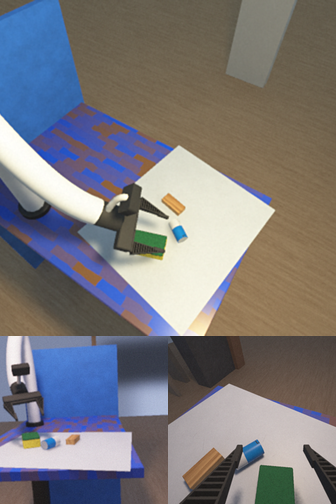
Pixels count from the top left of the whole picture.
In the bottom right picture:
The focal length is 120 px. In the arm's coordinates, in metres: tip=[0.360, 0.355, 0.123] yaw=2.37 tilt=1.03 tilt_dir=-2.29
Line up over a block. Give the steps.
Block: at (202, 468)
Where the gripper would land if lowered straight down: (274, 465)
Gap right in the picture: about -0.137 m
Gap up in the picture: about 0.003 m
Picture right, in the arm's axes = (cos(yaw), sin(yaw)) = (cos(2.37), sin(2.37)) = (-0.717, 0.697)
Picture up, in the arm's axes = (-sin(yaw), cos(yaw)) = (-0.697, -0.717)
Move = gap right * picture right + gap up * picture up = -0.137 * (-0.717, 0.697) + 0.003 * (-0.697, -0.717) = (0.096, -0.098) m
New position = tip + move = (0.360, 0.355) + (0.096, -0.098) = (0.456, 0.257) m
Distance to move = sqrt(0.096^2 + (-0.098)^2) = 0.137 m
Lined up already (within 0.02 m)? 0.137 >= 0.02, so no
